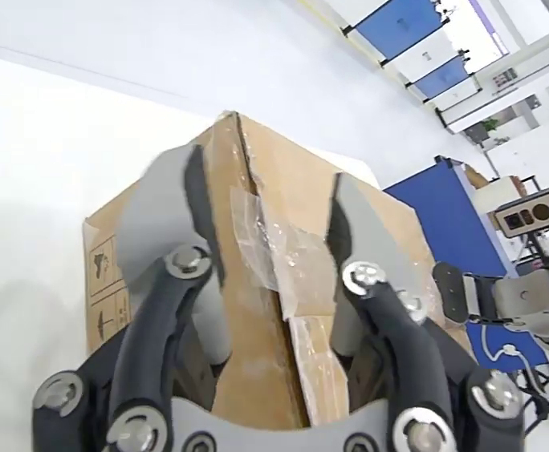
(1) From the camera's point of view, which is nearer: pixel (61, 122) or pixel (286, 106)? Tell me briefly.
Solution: Pretty sure it's pixel (61, 122).
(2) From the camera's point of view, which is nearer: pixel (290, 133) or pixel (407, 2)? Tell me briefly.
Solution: Pretty sure it's pixel (290, 133).
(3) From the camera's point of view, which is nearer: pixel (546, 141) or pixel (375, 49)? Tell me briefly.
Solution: Pretty sure it's pixel (375, 49).
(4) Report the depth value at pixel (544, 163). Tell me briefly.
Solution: The camera is 6.30 meters from pixel (544, 163).
